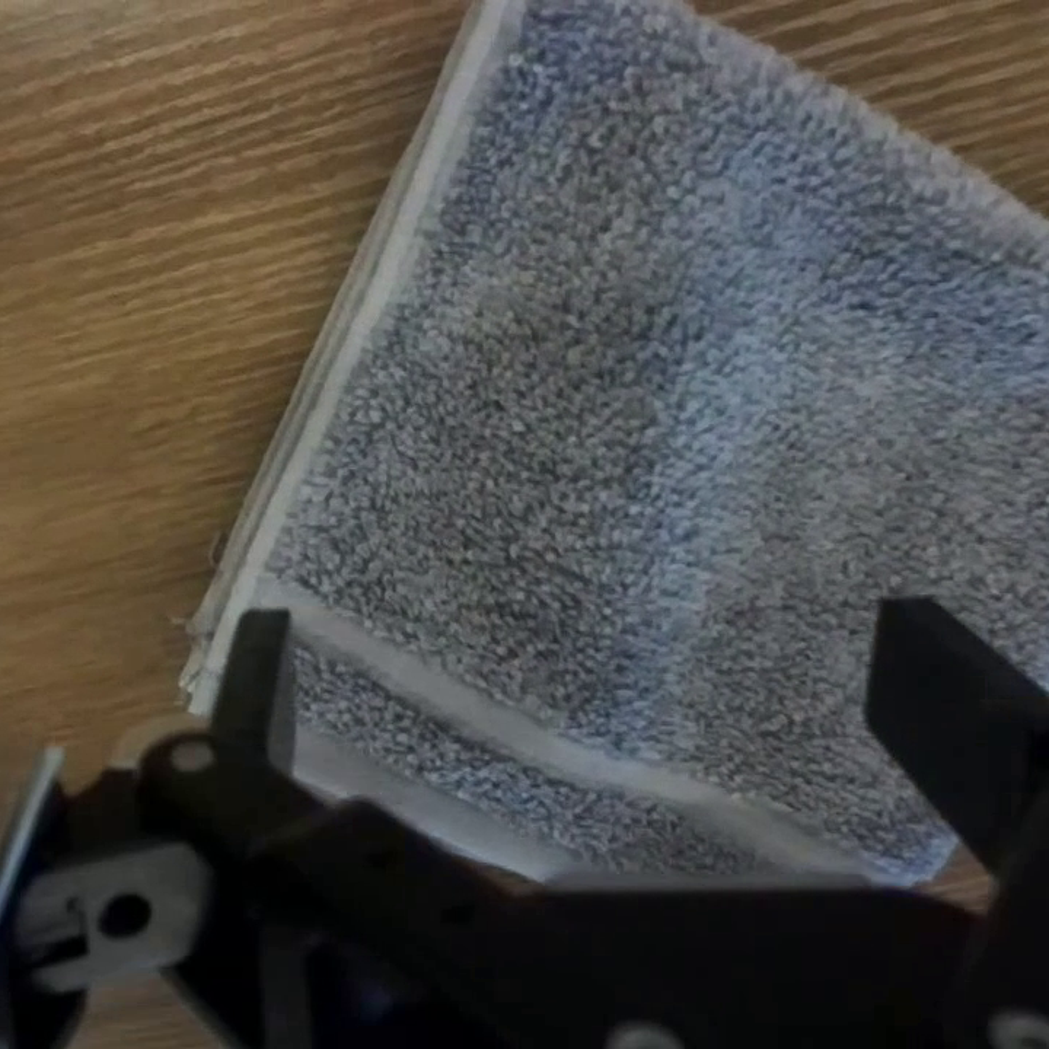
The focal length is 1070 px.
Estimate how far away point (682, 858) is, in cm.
21.0
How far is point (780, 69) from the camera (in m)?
0.170
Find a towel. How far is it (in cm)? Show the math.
Location: (737, 388)
Opposite edges: (525, 870), (918, 138)
Span in pixels = √((918 - 525)² + (870 - 138)²) = 831 px
Actual span ≈ 15.0 cm
Depth = focal length · actual span / span in pixels = 1070 · 15.0 / 831 = 19.3 cm
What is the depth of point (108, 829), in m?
0.111
